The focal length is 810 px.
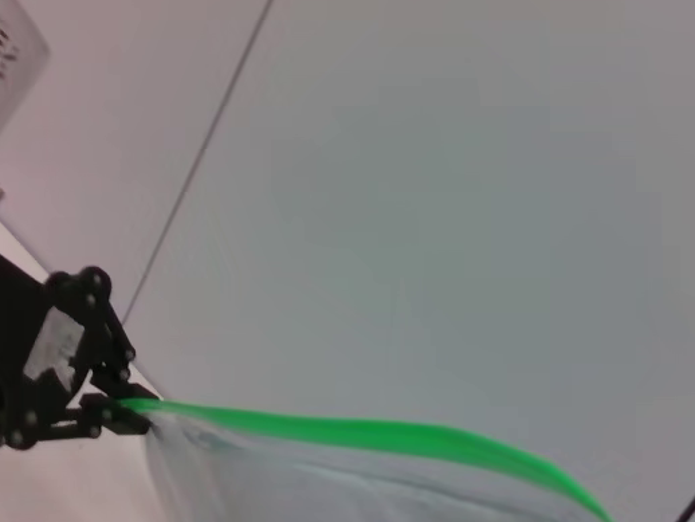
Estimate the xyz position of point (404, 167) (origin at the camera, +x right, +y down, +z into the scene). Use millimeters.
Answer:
(35, -58, 503)

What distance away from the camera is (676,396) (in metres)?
0.402

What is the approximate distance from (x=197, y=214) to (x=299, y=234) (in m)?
0.097

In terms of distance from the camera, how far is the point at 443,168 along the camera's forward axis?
0.487 meters

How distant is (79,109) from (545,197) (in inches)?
16.02

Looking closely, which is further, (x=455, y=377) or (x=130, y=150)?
(x=130, y=150)

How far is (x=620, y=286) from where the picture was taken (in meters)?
0.420

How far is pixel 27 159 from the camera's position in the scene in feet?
2.338

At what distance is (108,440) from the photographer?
53.5 centimetres

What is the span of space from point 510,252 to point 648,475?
0.454 feet

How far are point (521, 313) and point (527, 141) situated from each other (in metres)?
0.097

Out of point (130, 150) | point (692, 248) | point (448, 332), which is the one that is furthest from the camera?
point (130, 150)

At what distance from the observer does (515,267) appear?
0.458 m

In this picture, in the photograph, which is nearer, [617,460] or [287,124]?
[617,460]

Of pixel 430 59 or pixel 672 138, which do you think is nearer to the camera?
pixel 672 138

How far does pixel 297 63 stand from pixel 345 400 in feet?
0.746

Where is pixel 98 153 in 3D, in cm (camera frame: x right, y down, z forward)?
(-19.8, -8.6, 66.2)

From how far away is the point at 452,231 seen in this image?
1.585ft

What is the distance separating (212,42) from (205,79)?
0.027m

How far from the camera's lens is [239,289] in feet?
1.910

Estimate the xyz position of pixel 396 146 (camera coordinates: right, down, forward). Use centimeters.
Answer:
(3.1, -7.1, 50.6)

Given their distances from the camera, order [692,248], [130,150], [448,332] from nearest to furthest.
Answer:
[692,248], [448,332], [130,150]

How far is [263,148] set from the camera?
56.8cm
